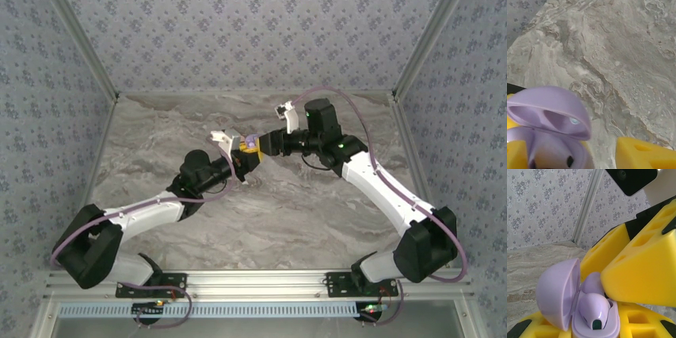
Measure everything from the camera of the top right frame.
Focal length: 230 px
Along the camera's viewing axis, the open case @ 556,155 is 0.099 m out.
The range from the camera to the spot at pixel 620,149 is 0.090 m.
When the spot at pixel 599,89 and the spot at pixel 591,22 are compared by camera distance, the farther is the spot at pixel 591,22.
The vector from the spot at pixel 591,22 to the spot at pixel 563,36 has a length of 0.081 m.
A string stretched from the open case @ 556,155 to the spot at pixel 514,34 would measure 0.674 m.
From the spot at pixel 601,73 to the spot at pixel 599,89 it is 0.034 m.
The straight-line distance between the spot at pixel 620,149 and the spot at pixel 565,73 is 0.414 m.
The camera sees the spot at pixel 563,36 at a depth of 0.551 m.
